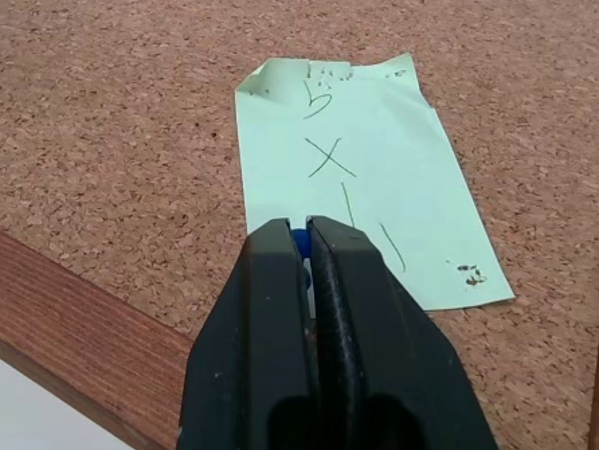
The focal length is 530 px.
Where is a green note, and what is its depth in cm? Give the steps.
Location: (367, 180)
Edge pixels: (244, 194), (462, 174)
Apparent size = √((462 - 244)² + (194 - 174)²) = 219 px
Real size ≈ 5.4 cm
Depth = focal length × real size / apparent size = 530 × 5.4 / 219 = 13.1 cm
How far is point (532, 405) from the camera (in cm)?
9.2
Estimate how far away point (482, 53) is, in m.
0.167
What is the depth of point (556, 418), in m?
0.091
